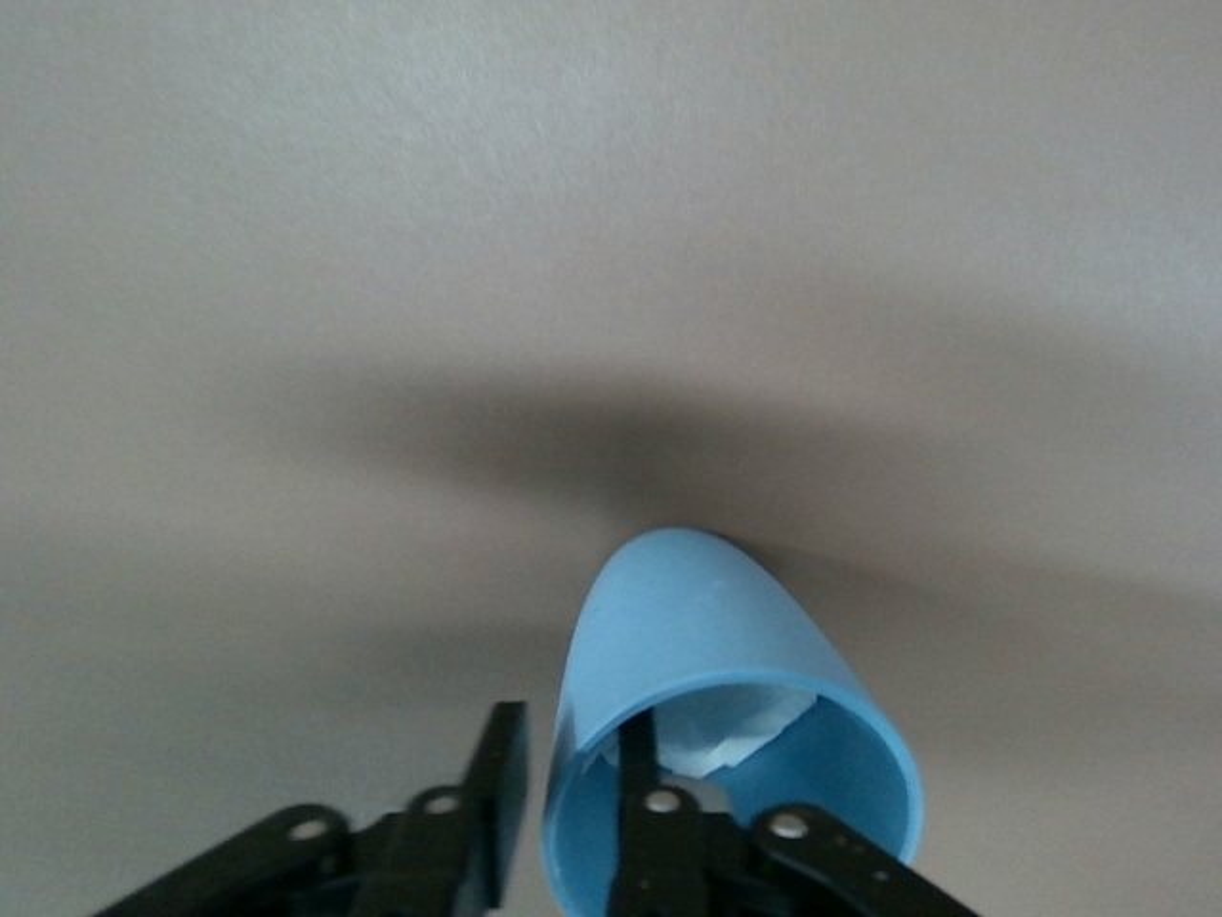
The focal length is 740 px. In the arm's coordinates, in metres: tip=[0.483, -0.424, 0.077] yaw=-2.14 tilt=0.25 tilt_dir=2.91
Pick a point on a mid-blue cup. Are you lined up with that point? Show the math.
Mid-blue cup: pixel (680, 619)
Spot straight below the gripper: (570, 734)
Gap right in the picture ~ 0.025 m
Gap up in the picture ~ 0.026 m
Picture right, in the arm's axes = (cos(yaw), sin(yaw)) = (cos(-2.14), sin(-2.14)) = (-0.539, -0.842)
Picture up, in the arm's axes = (-sin(yaw), cos(yaw)) = (0.842, -0.539)
Move = gap right * picture right + gap up * picture up = 0.025 * (-0.539, -0.842) + 0.026 * (0.842, -0.539) = (0.008, -0.035) m
Target = tip + move = (0.483, -0.424) + (0.008, -0.035) = (0.491, -0.459) m
Length of the move = sqrt(0.008**2 + (-0.035)**2) = 0.036 m
Lined up (within 0.02 m)? 0.036 >= 0.02, so no
